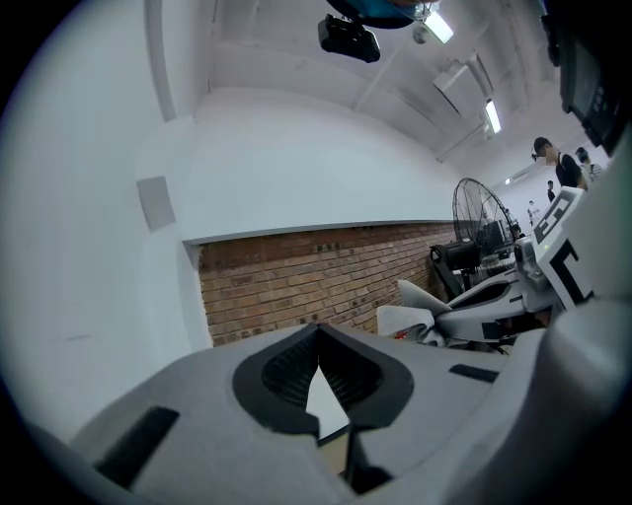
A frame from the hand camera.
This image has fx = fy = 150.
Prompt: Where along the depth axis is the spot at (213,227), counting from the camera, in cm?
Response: 63.3 cm

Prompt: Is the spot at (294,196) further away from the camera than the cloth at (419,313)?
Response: Yes

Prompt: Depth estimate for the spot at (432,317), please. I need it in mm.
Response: 130 mm

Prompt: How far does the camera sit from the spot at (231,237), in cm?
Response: 70.0 cm

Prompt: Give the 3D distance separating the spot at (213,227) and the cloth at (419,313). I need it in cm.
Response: 80.3 cm

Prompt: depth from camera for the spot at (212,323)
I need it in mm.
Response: 647 mm

